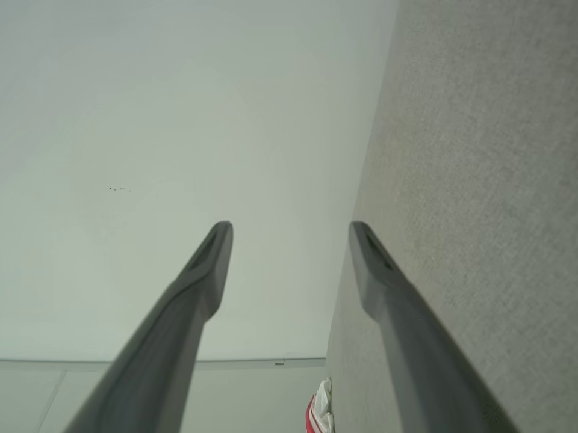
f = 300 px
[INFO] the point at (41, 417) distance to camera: 86.3 cm
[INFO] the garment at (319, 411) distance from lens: 60.3 cm
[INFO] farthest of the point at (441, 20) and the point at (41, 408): The point at (41, 408)
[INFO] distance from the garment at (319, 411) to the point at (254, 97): 65.2 cm
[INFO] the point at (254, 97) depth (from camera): 56.6 cm
